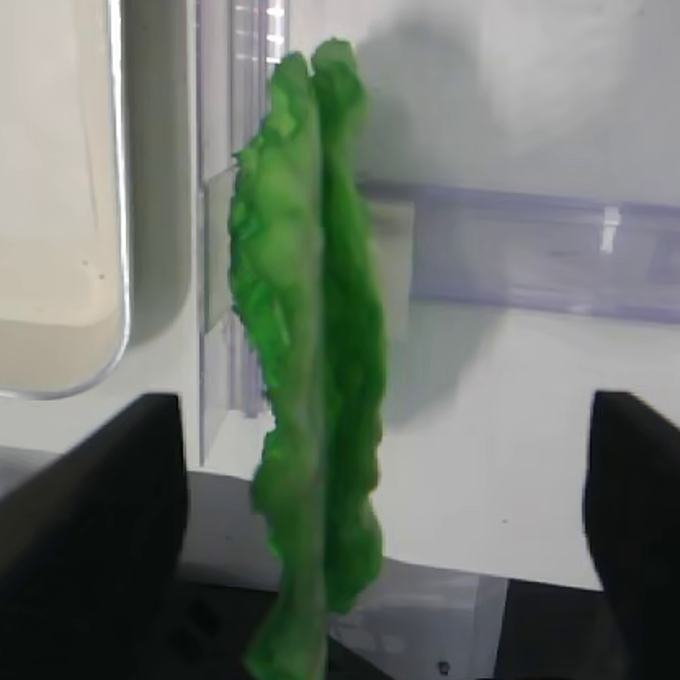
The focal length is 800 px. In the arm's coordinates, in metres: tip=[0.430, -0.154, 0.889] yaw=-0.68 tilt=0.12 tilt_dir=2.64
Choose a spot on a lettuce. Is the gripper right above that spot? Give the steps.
Lettuce: pixel (314, 388)
Spot straight below the gripper: (394, 396)
Offset right in the image: about -0.010 m
Offset up in the image: about 0.010 m
Image right, in the arm's axes = (cos(yaw), sin(yaw)) = (cos(-0.68), sin(-0.68)) = (0.778, -0.629)
Image up, in the arm's axes = (-sin(yaw), cos(yaw)) = (0.629, 0.778)
Move = offset right * image right + offset up * image up = -0.010 * (0.778, -0.629) + 0.010 * (0.629, 0.778) = (-0.001, 0.014) m
Target = tip + move = (0.430, -0.154) + (-0.001, 0.014) = (0.429, -0.140) m
Distance to move = sqrt((-0.001)^2 + 0.014^2) = 0.014 m
Lined up (within 0.02 m)? 0.014 < 0.02, so yes
